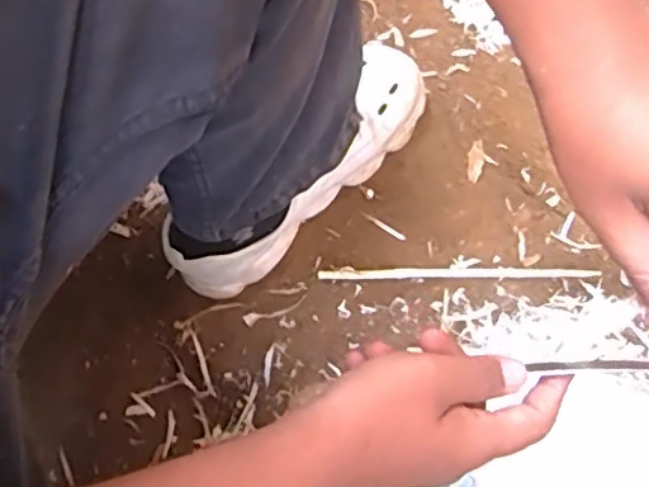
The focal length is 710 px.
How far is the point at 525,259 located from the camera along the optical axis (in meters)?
0.67

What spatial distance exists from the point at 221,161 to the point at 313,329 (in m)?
0.23

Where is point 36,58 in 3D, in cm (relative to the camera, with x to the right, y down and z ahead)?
(-12.6, -8.0, 30.7)

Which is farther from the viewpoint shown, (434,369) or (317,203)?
(317,203)

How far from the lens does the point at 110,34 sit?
30.3 cm

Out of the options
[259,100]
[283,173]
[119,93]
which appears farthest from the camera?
[283,173]

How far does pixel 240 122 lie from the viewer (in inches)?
16.93

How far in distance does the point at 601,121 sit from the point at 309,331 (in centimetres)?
41.7

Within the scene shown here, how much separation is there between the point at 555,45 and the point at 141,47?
0.578 ft

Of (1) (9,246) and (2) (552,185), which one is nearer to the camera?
(1) (9,246)

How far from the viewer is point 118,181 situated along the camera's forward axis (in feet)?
1.20

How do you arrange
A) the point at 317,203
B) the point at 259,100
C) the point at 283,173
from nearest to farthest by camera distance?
the point at 259,100 < the point at 283,173 < the point at 317,203

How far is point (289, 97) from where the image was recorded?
0.43 meters

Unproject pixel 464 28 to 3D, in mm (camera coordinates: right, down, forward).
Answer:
(148, -227, 740)

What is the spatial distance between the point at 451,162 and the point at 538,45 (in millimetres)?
392

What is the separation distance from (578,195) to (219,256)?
0.37 metres

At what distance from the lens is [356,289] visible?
0.65 m

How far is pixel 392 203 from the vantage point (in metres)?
0.66

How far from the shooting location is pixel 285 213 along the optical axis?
24.09 inches

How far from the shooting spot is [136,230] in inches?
28.57

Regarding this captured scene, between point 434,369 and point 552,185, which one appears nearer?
point 434,369

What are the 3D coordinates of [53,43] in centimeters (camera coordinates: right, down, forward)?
(-11.6, -8.6, 30.3)

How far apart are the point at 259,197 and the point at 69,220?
208 mm
